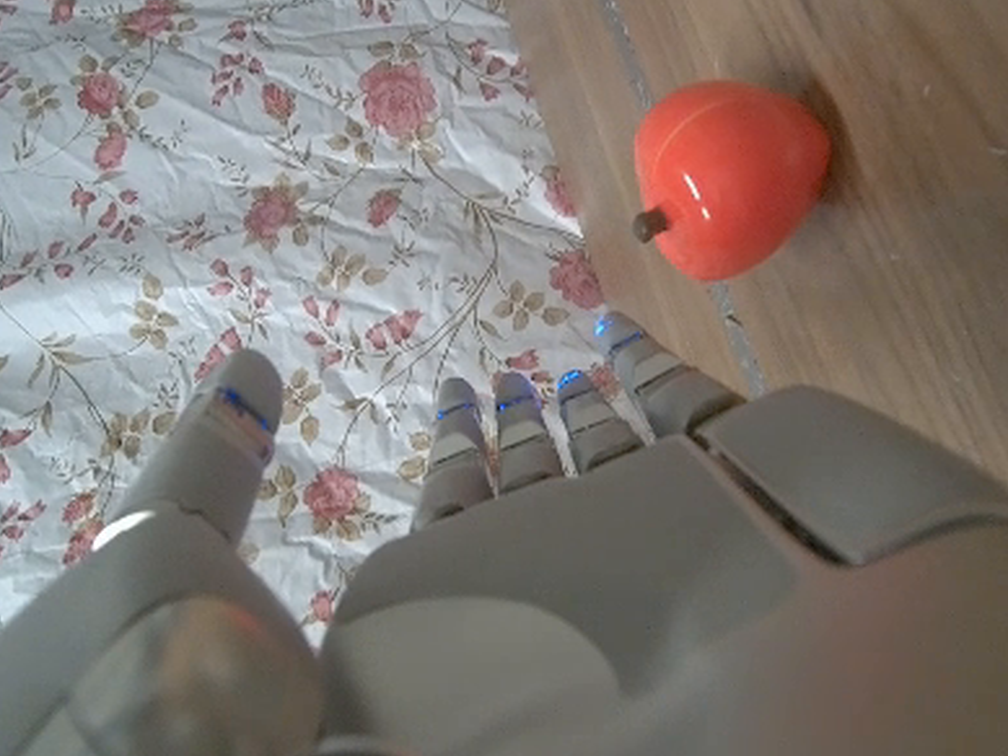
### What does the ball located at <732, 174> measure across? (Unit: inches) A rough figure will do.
about 2 inches

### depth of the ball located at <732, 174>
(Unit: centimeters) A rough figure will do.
about 17 centimeters

